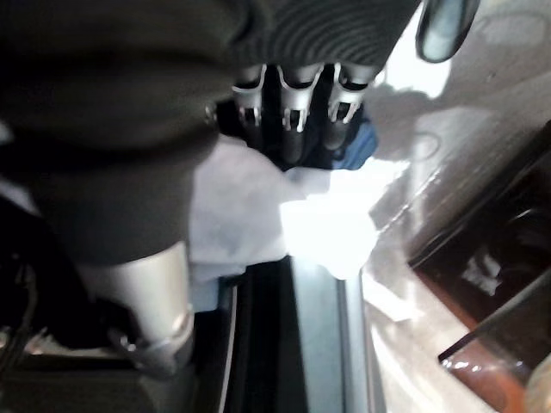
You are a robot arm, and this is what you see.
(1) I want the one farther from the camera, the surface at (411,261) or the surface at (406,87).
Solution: the surface at (411,261)
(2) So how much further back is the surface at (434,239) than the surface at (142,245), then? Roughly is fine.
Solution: roughly 55 cm
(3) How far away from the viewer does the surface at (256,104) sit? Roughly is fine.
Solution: roughly 12 cm
